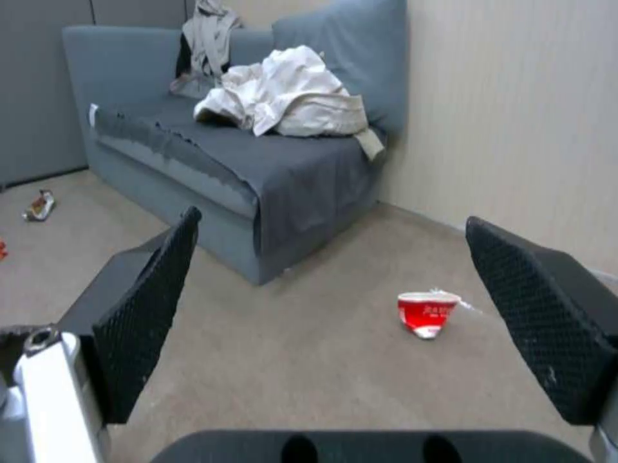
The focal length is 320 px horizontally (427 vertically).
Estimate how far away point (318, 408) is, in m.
0.638
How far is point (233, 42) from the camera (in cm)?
160.1
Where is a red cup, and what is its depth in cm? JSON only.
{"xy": [423, 310], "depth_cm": 79.3}
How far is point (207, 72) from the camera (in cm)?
170.3
